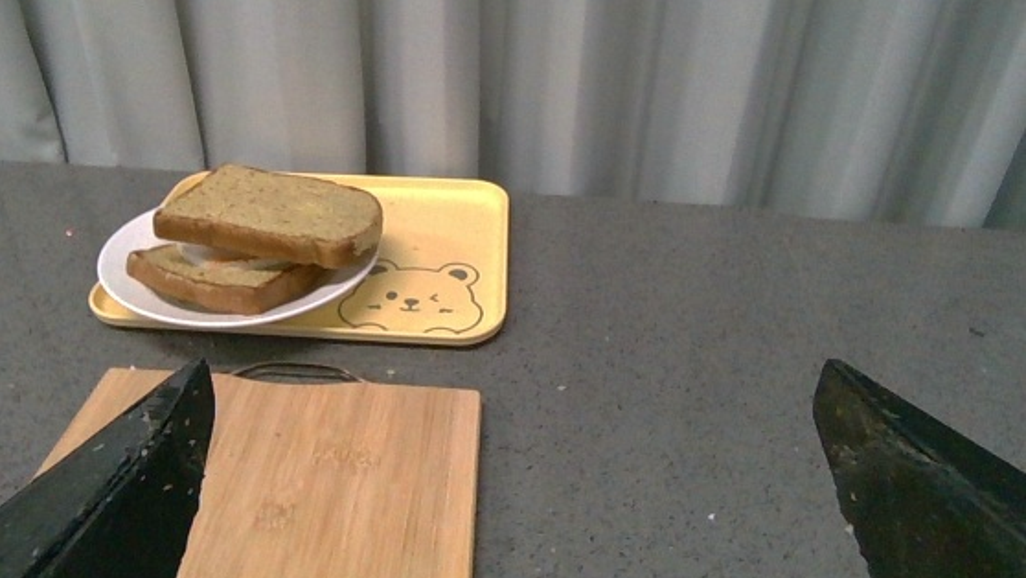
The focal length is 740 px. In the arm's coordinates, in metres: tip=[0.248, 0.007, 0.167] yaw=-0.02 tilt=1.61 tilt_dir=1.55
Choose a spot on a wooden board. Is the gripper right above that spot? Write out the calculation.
Wooden board: at (320, 499)
Where the gripper would land: below the picture
Offset right in the picture ≈ -0.076 m
Offset up in the picture ≈ 0.189 m
Picture right, in the arm's axes = (cos(yaw), sin(yaw)) = (cos(-0.02), sin(-0.02)) = (1.000, -0.020)
Picture up, in the arm's axes = (-sin(yaw), cos(yaw)) = (0.020, 1.000)
Move = offset right * picture right + offset up * picture up = -0.076 * (1.000, -0.020) + 0.189 * (0.020, 1.000) = (-0.072, 0.191) m
Target = tip + move = (0.248, 0.007) + (-0.072, 0.191) = (0.176, 0.198) m
Length of the move = sqrt((-0.072)^2 + 0.191^2) = 0.204 m
Lined up (within 0.02 m)? 0.204 >= 0.02, so no
